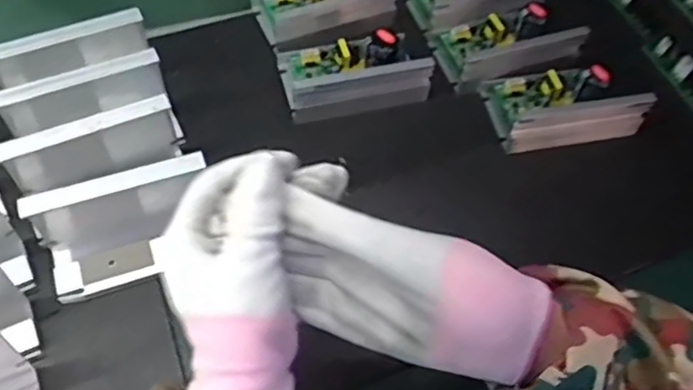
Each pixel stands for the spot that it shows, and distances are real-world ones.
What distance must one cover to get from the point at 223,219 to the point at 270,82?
313 mm

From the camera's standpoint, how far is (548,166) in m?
0.59

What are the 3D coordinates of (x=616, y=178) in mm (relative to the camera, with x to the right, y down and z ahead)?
(246, -15, 585)

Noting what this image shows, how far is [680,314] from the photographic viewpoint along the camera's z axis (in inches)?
15.17

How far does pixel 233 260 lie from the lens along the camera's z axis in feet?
1.04

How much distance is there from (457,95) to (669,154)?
199 millimetres

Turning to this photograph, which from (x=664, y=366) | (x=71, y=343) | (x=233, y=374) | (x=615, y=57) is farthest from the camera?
(x=615, y=57)

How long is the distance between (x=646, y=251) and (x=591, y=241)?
0.154ft

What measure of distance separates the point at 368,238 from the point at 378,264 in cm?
1.4

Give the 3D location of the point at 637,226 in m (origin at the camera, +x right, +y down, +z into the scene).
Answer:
(0.261, 0.028, 0.576)

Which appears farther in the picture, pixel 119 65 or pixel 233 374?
pixel 119 65

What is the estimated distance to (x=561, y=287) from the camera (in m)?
0.38

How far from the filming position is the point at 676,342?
36.9cm

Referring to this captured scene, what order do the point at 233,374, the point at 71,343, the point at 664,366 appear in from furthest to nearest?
the point at 71,343 > the point at 664,366 > the point at 233,374

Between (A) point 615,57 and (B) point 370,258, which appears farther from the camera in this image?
(A) point 615,57

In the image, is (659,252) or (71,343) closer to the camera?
(71,343)

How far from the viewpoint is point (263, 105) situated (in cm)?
58.2

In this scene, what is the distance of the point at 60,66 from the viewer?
1.988 ft

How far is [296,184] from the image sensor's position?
1.090 ft

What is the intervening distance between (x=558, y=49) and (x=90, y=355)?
19.17 inches

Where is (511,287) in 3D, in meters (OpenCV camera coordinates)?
(0.084, 0.047, 0.330)

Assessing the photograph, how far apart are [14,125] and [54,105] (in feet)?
0.12

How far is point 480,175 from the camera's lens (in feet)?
2.00
